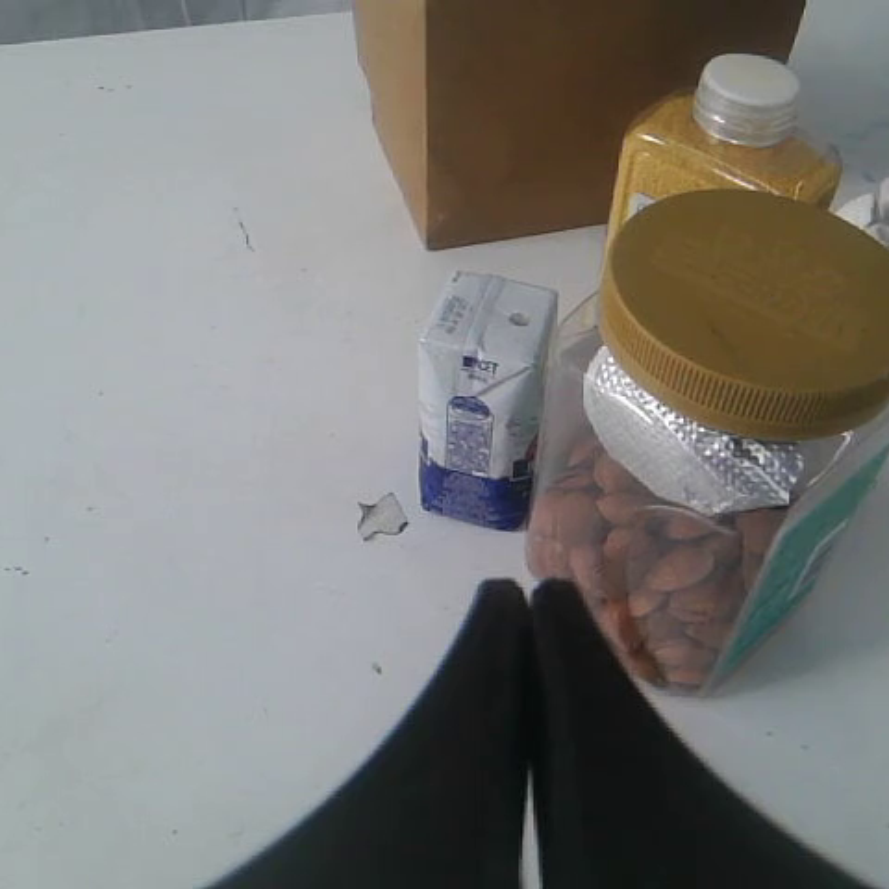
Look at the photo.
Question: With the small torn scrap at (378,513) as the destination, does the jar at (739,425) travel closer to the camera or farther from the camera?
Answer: Farther

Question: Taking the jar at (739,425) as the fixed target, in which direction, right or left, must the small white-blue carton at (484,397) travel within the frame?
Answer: Right

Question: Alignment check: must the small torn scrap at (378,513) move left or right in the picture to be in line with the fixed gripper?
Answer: Right

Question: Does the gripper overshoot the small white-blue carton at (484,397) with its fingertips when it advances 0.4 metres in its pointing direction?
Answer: Yep

